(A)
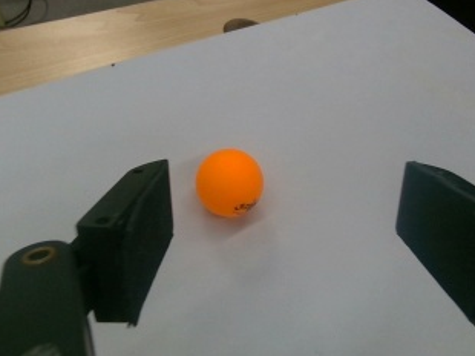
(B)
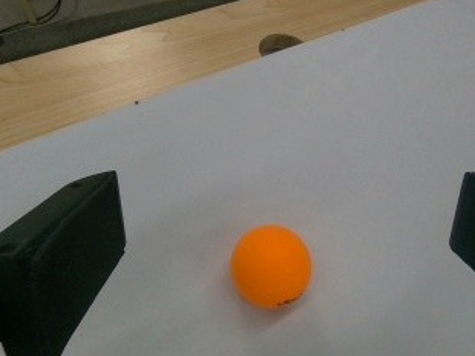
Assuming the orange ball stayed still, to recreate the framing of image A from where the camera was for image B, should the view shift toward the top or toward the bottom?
toward the bottom
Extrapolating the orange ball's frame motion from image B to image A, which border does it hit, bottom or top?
top
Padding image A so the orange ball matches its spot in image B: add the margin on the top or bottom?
top
